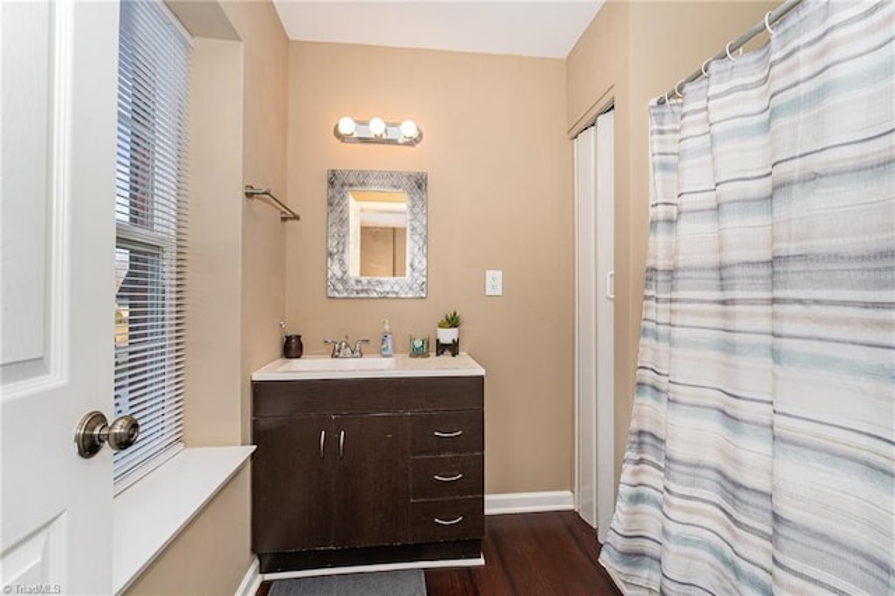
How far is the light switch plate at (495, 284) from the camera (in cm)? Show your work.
Edge pixels: (493, 269), (493, 296)
True size ≈ 15.9 cm
Size in pixels = 296 − 269 = 27 px
Focal length ≈ 400 px
Depth = focal length × true size / size in pixels = 400 × 15.9 / 27 = 235.6 cm
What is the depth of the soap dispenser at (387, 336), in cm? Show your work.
Edge pixels: (386, 319), (386, 357)
True size ≈ 21.0 cm
Size in pixels = 357 − 319 = 38 px
Depth = focal length × true size / size in pixels = 400 × 21.0 / 38 = 221.1 cm
